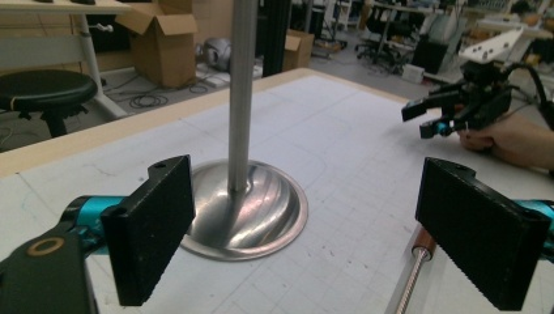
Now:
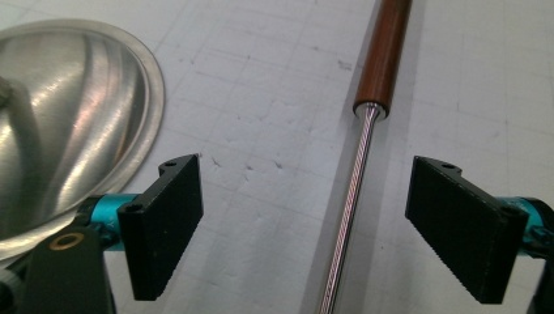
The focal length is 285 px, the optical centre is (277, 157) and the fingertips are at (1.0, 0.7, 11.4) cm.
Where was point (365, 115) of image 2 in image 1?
[418, 253]
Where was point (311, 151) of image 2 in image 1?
[385, 265]
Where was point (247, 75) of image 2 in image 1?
[352, 217]
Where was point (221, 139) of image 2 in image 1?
[335, 243]
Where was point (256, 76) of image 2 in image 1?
[357, 219]
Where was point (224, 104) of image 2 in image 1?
[338, 226]
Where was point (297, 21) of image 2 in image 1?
[381, 199]
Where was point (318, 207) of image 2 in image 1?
[387, 294]
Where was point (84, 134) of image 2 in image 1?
[249, 218]
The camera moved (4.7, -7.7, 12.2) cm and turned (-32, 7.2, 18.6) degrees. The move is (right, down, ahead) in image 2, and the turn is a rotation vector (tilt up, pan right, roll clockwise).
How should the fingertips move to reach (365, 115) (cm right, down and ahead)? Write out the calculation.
In image 1: (418, 253)
Lens distortion: small
Without the rotation = (418, 253) rotated by (32, -7.2, -18.6) degrees = (374, 48)
Shift in y = 48 - 115 = -67 px
Pixels from centre = 48 - 157 = -109 px
Depth = (focal length * move down - pixels from centre * move ahead) / shift = (285 * (-7.7) - (-109) * 12.2) / (-67) = (-2194.5 - (-1329.8)) / (-67) = -864.7 / (-67) = 12.9 cm
Right of the camera = (x - centre x) * depth / focal length = (365 - 277) * 12.9 / 285 = 4.0 cm
Down from the camera = (y - centre y) * depth / focal length = (115 - 157) * 12.9 / 285 = -1.9 cm
Offset = (right, down, depth) - fingertips = (4.0, -1.9, 12.9) - (1.0, 0.7, 11.4) = (3.0, -2.6, 1.5) cm
Between the fingers? no
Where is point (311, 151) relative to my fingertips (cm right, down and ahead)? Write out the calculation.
In image 1: (385, 265)
Lens distortion: small
Without the rotation = (385, 265) rotated by (32, -7.2, -18.6) degrees = (345, 70)
Shift in y = 70 - 151 = -81 px
Pixels from centre = 70 - 157 = -87 px
Depth = (focal length * move down - pixels from centre * move ahead) / shift = (285 * (-7.7) - (-87) * 12.2) / (-81) = (-2194.5 - (-1061.4)) / (-81) = -1133.1 / (-81) = 14.0 cm
Right of the camera = (x - centre x) * depth / focal length = (311 - 277) * 14.0 / 285 = 1.7 cm
Down from the camera = (y - centre y) * depth / focal length = (151 - 157) * 14.0 / 285 = -0.3 cm
Offset = (right, down, depth) - fingertips = (1.7, -0.3, 14.0) - (1.0, 0.7, 11.4) = (0.7, -1.0, 2.6) cm
Between the fingers? no
